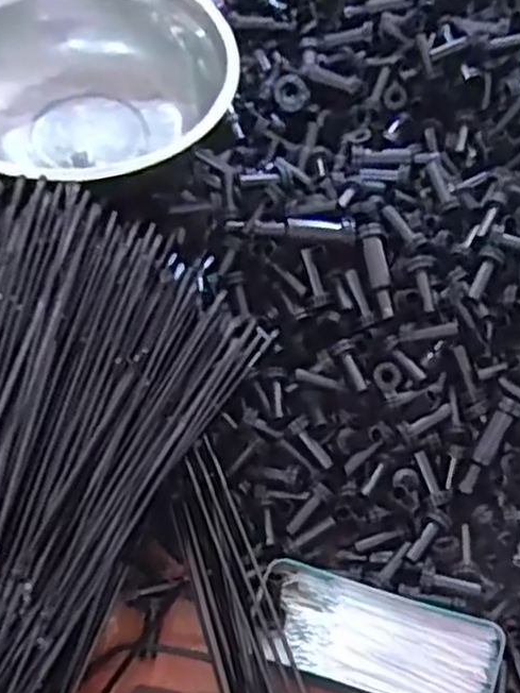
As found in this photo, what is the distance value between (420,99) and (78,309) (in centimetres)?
33.3

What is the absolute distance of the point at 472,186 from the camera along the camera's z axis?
0.562 m

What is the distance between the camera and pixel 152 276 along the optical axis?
492 mm

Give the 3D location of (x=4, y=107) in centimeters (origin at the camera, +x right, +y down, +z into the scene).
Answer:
(-19.1, -17.3, 66.7)

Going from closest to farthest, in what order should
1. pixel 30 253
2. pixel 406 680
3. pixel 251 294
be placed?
pixel 406 680 → pixel 30 253 → pixel 251 294

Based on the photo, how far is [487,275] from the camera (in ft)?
1.682

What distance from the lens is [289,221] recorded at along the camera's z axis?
540mm

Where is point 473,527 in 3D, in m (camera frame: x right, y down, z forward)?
(0.140, 0.118, 0.478)

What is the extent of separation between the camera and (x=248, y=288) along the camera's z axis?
1.818ft

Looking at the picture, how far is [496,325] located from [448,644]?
0.704 ft

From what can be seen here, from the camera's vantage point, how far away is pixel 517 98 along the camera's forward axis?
605 mm

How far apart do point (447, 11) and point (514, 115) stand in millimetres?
127

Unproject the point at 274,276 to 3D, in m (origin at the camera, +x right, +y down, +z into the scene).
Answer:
(0.013, -0.044, 0.554)

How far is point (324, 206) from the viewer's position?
558mm

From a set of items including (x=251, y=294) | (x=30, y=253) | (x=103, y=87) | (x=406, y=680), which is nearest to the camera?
(x=406, y=680)

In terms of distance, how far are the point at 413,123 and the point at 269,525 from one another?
0.345m

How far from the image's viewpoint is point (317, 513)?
49.1 centimetres

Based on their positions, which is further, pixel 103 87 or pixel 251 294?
pixel 103 87

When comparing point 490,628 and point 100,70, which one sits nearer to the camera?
point 490,628

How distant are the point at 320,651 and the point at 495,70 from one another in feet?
1.540

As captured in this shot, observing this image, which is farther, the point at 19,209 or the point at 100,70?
the point at 100,70

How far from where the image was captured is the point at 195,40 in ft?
2.036

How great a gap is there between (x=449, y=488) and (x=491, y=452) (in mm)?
37
